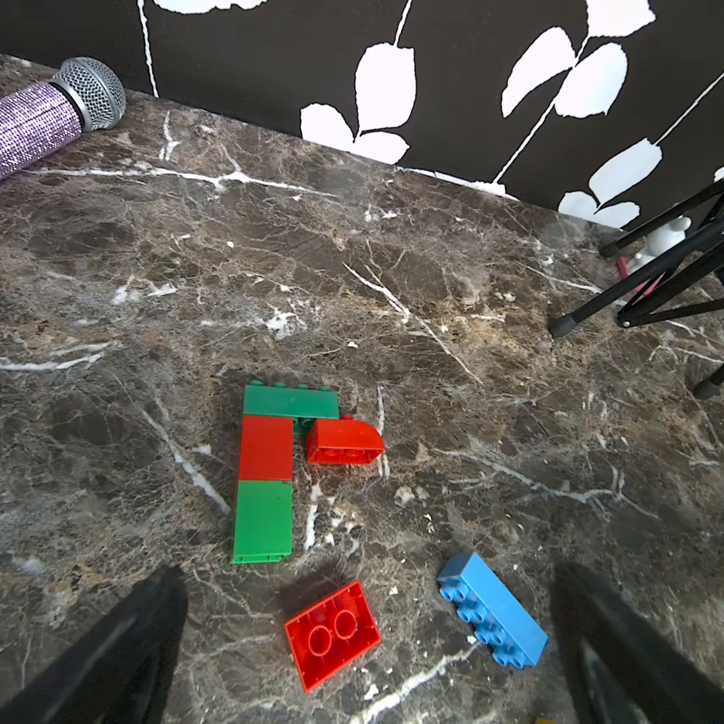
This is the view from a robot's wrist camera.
Question: In this camera frame, is the sequinned microphone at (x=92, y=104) above or below where the gripper is pointing, i.e. should it move up or down?
Answer: up

Question: How far apart are the jaw tips and the green brick at (x=265, y=496), in inches? No need to be exact. Just the number.
Answer: 6

Question: Along the gripper's pointing direction, would the sequinned microphone lie beyond a 6 inches advance?
Answer: Yes

Question: Looking at the gripper, is the sequinned microphone off to its left or its right?
Answer: left

